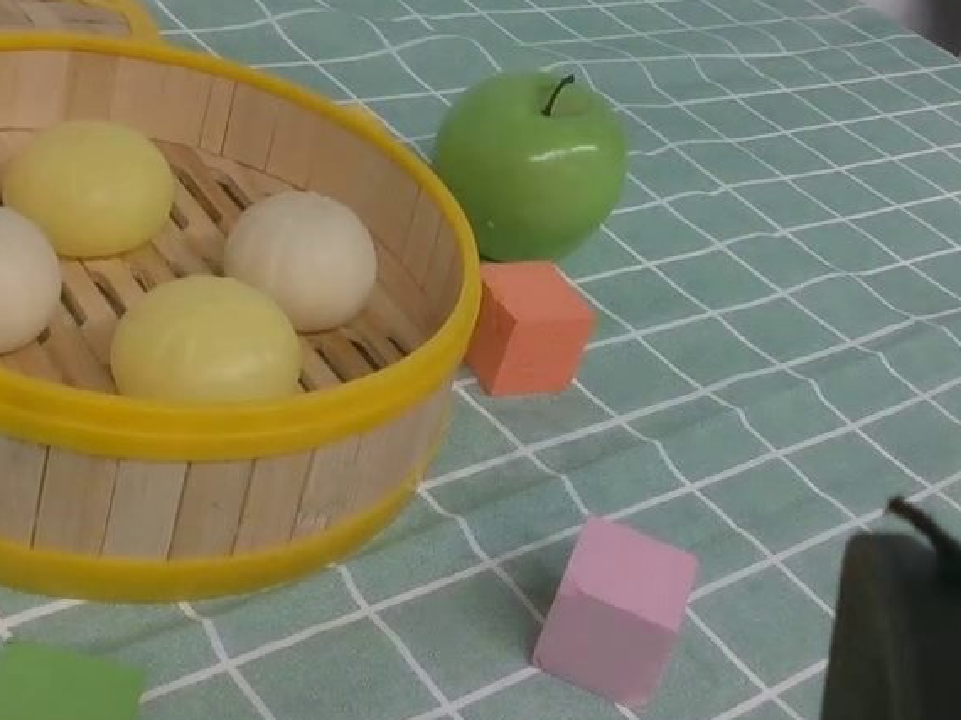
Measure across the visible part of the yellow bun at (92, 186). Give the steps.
Actual span ≈ 5.1 cm
Opposite edges: (36, 135), (150, 238)
Span in the image = √((150 − 36)² + (238 − 135)²) = 154 px
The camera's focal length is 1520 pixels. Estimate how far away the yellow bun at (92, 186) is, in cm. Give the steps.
Depth = focal length × actual span ÷ span in the image = 1520 × 5.1 ÷ 154 = 50.3 cm
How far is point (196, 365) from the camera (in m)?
0.422
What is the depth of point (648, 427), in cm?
54.6
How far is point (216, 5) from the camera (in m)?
0.778
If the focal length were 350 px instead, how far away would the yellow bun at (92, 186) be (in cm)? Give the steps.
Depth = focal length × actual span ÷ span in the image = 350 × 5.1 ÷ 154 = 11.6 cm
